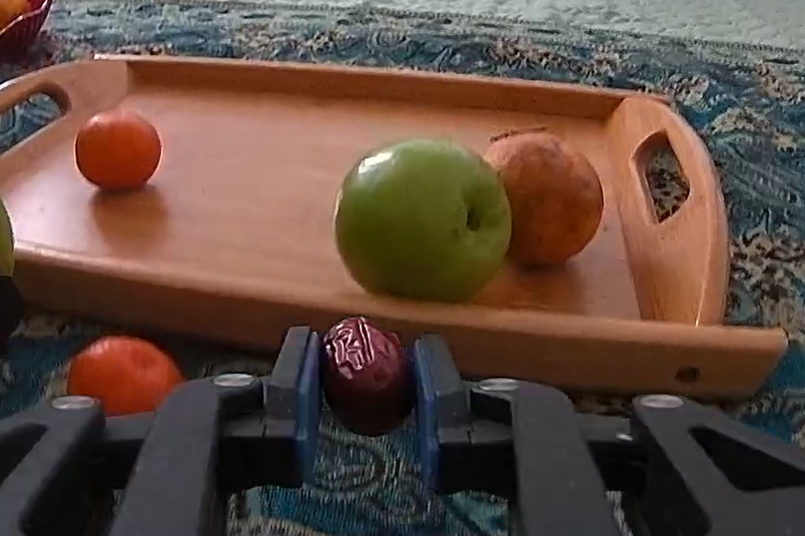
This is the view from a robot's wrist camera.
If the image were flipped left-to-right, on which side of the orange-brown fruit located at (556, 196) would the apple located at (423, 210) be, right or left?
right
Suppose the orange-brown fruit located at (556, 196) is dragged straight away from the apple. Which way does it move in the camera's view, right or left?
right
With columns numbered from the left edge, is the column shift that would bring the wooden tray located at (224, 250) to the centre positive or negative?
positive
